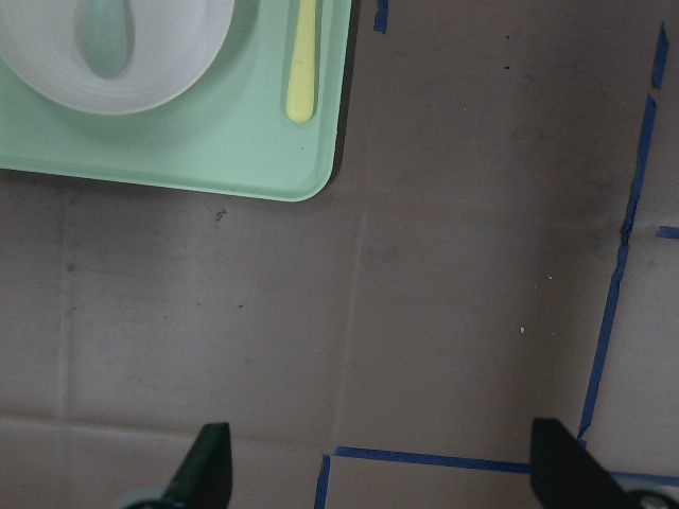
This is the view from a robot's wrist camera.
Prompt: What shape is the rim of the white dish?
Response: The rim of the white dish looks round.

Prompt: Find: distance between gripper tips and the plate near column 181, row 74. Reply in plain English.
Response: The gap between the jaw tips and the plate near column 181, row 74 is about 348 millimeters.

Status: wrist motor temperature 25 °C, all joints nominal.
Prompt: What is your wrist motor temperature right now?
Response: My wrist motor temperature is 25 °C.

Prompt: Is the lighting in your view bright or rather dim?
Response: The lighting is rather dim, with soft shadows on the surface.

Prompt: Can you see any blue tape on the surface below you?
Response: Yes, there are strips of blue tape on the brown surface.

